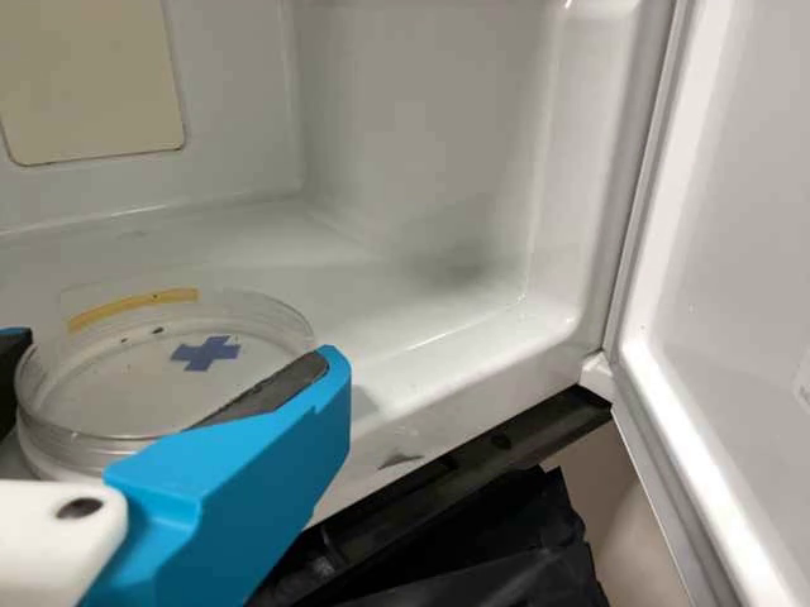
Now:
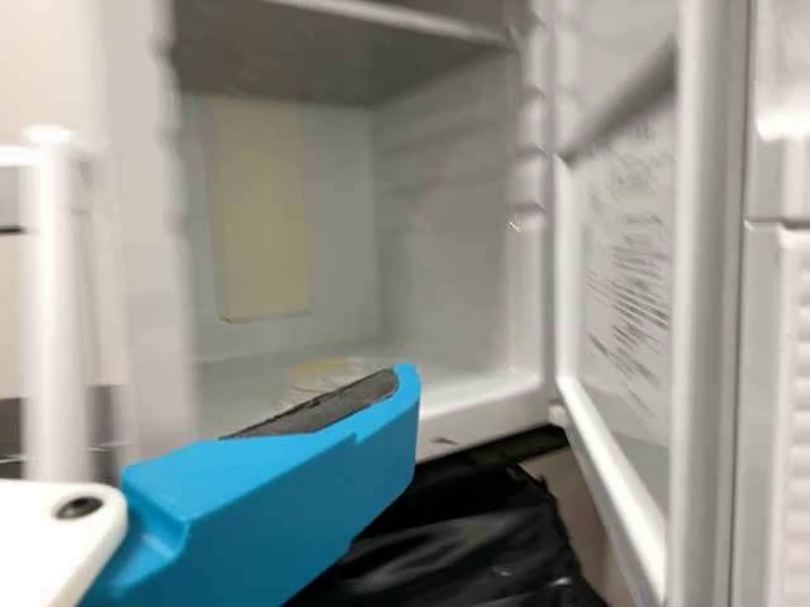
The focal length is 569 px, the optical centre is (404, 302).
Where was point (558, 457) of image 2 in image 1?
[593, 433]
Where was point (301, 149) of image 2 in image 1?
out of view
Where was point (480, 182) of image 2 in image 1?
out of view
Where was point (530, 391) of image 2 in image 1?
[558, 341]
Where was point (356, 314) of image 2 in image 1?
[260, 150]
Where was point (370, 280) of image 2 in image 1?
[281, 92]
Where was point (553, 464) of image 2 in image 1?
[581, 442]
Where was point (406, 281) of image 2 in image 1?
[342, 99]
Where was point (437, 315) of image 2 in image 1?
[393, 167]
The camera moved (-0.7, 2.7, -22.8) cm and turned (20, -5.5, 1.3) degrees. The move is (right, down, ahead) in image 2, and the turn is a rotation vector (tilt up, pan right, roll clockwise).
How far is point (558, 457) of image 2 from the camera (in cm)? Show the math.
Match in image 1: (593, 433)
Lens distortion: small
Without the rotation = (593, 433) rotated by (-20, 5.5, -1.3) degrees = (700, 676)
Disparity in y = 676 - 457 = 219 px
Pixels from centre = 676 - 302 = 374 px
Depth = (focal length * move down - pixels from centre * move ahead) / disparity = (569 * 2.7 - 374 * (-22.8)) / 219 = (1536.3 - (-8527.2)) / 219 = 10063.5 / 219 = 46.0 cm
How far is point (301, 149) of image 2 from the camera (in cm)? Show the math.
Match in image 1: out of view, so can't triangulate
Estimated depth ~ 59.5 cm
